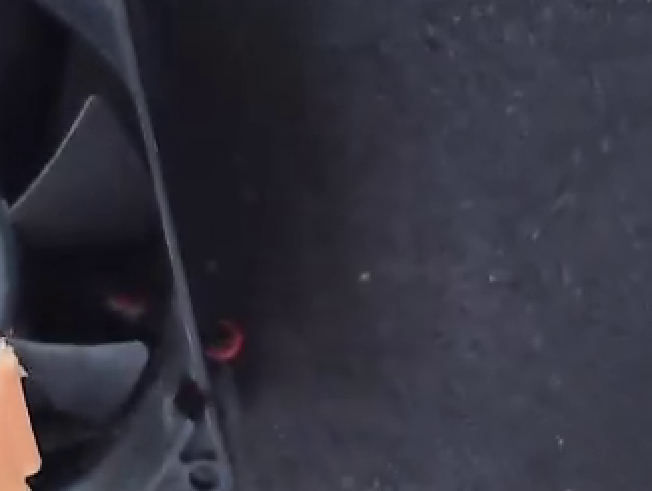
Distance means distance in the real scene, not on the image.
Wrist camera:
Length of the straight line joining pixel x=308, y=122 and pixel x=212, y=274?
about 3.1 cm

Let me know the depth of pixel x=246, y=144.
about 18.5 cm

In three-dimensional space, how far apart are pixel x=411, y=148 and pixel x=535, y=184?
about 2.3 cm

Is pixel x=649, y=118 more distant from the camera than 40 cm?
no

